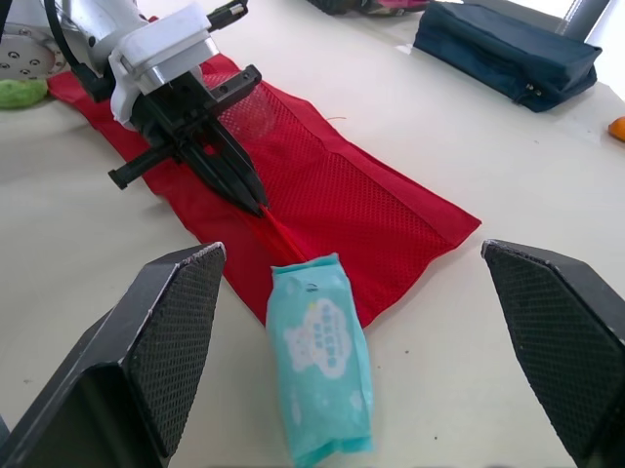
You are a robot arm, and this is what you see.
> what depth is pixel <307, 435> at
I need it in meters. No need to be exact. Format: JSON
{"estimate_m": 0.17}
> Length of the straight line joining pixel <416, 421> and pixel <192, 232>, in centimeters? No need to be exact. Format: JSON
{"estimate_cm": 19}
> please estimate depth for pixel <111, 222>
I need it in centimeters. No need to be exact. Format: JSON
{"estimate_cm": 27}
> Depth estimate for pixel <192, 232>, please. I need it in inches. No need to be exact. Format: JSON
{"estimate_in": 11}
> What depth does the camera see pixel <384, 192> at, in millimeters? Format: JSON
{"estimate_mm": 312}
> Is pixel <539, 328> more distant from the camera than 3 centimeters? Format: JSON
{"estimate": true}
